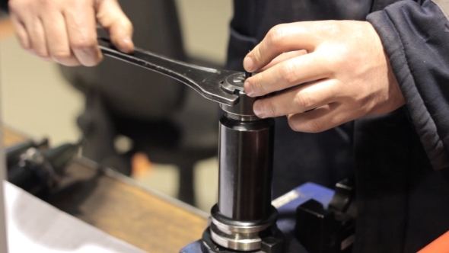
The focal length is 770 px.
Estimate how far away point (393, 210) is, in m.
0.971
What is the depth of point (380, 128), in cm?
96.7
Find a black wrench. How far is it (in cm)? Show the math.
Position in the image: (179, 72)
Edges: (98, 40), (238, 97)
Span in pixels = √((238 − 98)² + (97 − 40)²) = 151 px
Real span ≈ 16.5 cm
Distance from the camera = focal length × real span ÷ span in pixels = 770 × 16.5 ÷ 151 = 84.1 cm
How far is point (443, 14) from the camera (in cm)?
79.7
